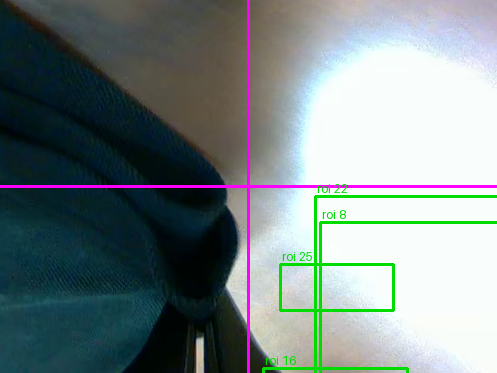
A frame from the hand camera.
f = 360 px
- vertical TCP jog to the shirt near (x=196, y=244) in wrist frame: up: 16 millimeters
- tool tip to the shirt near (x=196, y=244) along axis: 7 millimeters
